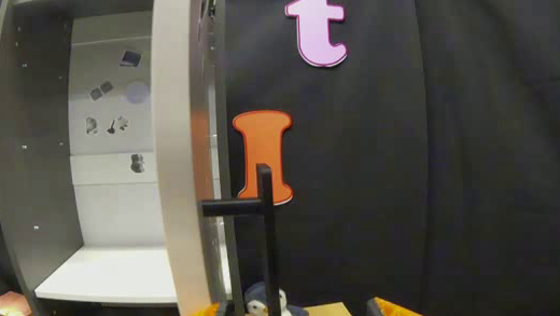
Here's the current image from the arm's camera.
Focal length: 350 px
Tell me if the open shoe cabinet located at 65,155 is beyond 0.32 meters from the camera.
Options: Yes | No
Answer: Yes
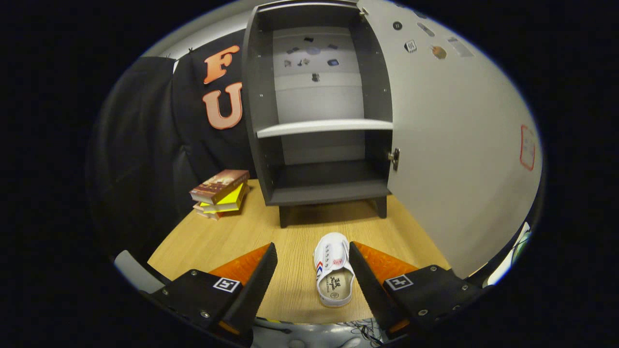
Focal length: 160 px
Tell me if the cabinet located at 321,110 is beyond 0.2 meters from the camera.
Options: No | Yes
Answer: Yes
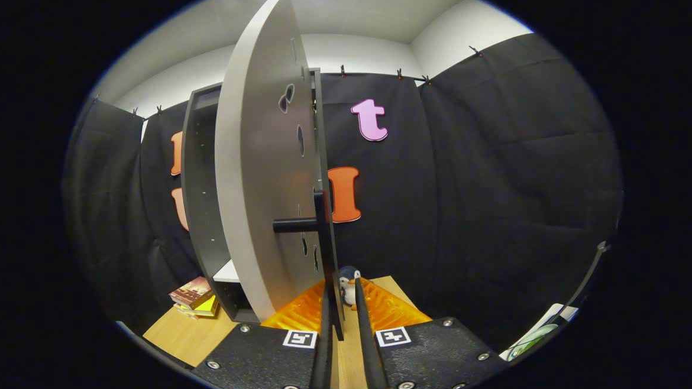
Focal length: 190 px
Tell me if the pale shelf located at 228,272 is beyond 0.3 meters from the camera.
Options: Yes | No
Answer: Yes
